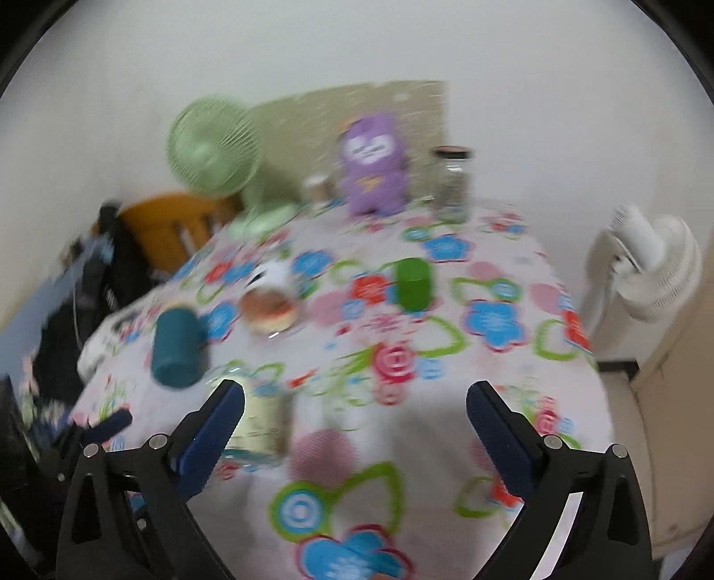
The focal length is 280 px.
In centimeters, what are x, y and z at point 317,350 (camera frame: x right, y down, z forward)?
(-4.2, 5.0, 30.0)

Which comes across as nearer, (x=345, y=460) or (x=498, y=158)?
(x=345, y=460)

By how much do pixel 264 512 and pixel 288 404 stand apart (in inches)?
4.35

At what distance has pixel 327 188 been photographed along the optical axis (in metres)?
0.61

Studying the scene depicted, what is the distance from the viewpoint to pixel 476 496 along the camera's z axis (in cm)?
16.0

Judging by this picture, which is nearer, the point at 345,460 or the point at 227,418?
the point at 227,418

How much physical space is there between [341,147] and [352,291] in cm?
35.6

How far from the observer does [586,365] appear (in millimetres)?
220

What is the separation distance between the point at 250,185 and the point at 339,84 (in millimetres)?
309

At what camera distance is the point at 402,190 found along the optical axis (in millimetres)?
522

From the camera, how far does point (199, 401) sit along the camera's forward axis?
0.26 meters

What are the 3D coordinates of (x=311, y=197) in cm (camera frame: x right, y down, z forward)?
(-10.5, -26.0, 62.1)

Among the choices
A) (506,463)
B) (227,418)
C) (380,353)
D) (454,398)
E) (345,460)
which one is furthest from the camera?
(380,353)

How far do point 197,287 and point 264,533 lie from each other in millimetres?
421

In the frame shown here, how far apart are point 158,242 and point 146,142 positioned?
0.39 metres

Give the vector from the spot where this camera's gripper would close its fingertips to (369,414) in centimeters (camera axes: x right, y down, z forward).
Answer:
(1.2, 6.1, 10.5)

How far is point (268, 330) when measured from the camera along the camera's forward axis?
32.7 centimetres

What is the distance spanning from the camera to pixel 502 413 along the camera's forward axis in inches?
3.20

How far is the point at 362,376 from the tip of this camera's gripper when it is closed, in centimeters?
14.2

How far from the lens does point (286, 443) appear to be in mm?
220

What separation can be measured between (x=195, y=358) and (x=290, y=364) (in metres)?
0.11

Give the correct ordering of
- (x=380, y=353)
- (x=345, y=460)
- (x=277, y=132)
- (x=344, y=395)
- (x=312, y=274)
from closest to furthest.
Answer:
(x=345, y=460), (x=344, y=395), (x=380, y=353), (x=312, y=274), (x=277, y=132)

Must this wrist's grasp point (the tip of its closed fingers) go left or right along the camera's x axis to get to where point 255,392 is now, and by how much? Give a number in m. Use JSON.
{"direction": "left", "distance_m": 0.081}

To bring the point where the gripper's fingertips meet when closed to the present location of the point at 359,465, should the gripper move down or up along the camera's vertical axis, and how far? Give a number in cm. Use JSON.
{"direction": "down", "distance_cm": 9.5}

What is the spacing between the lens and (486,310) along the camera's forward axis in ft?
1.01

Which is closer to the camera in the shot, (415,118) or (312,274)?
(312,274)

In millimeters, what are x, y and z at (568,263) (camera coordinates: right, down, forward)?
(612, -119, 605)
